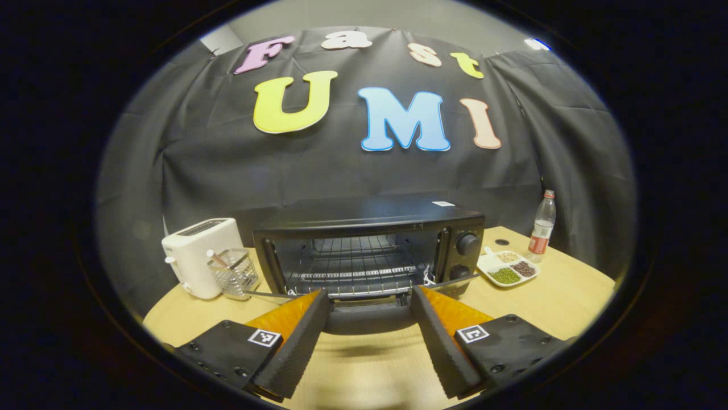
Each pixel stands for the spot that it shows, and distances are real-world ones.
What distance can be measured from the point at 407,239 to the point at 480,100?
0.87 m

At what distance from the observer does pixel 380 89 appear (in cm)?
56.5

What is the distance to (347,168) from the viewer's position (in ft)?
1.93

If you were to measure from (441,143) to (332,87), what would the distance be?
489 millimetres

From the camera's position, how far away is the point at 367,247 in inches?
19.04

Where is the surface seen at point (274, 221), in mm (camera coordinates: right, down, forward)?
(-139, 23, 258)

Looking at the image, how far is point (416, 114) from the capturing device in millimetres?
594

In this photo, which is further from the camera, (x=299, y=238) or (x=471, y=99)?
(x=471, y=99)

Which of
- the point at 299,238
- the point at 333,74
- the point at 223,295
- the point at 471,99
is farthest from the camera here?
the point at 471,99

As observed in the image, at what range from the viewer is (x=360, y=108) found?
1.856 feet

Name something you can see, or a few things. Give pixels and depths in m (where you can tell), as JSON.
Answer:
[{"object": "plastic bottle", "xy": [541, 225]}, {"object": "black electric oven", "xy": [364, 219], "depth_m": 0.253}, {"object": "white toaster", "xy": [196, 256]}, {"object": "wire basket", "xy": [233, 274]}, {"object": "wooden table", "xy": [545, 296]}]

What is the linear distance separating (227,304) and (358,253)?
1.214ft

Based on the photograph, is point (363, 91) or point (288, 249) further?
point (363, 91)

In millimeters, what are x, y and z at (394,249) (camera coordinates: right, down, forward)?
(82, 121, 468)

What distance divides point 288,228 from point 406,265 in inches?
10.88

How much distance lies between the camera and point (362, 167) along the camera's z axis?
0.59 metres

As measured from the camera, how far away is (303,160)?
562 mm

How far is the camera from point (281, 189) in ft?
1.85
